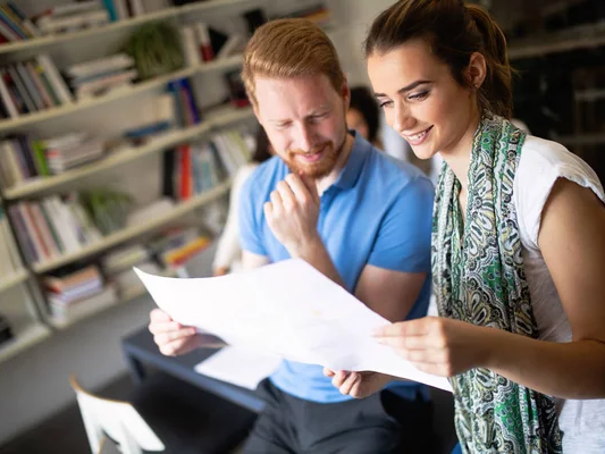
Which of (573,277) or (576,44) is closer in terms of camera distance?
(573,277)

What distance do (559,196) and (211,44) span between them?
9.35ft

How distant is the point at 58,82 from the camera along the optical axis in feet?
8.39

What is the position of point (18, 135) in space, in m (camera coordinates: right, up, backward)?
(-1.36, 0.44, -2.51)

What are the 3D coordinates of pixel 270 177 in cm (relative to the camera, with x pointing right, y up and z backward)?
(-8, 13, -135)

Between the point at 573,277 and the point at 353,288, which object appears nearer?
the point at 573,277

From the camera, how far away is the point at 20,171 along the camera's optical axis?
2497mm

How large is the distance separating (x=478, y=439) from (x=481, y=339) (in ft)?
1.28

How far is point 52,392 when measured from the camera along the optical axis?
2.86 meters

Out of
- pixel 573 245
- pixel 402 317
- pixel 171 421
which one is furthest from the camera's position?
pixel 171 421

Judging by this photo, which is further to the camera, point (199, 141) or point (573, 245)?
point (199, 141)

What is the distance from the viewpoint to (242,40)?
3256 mm

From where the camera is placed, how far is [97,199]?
2761mm

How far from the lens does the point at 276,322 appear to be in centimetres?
86

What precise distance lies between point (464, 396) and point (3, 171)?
7.60ft

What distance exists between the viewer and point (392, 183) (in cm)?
116

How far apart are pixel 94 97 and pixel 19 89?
35 centimetres

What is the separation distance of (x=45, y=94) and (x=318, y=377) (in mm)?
2084

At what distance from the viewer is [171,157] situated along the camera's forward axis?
3.10 meters

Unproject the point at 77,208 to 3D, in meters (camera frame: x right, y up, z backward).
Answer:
(-1.13, 0.09, -2.64)

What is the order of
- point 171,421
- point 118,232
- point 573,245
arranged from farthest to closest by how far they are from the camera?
point 118,232, point 171,421, point 573,245

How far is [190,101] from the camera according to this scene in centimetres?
307

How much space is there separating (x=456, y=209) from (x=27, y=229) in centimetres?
224
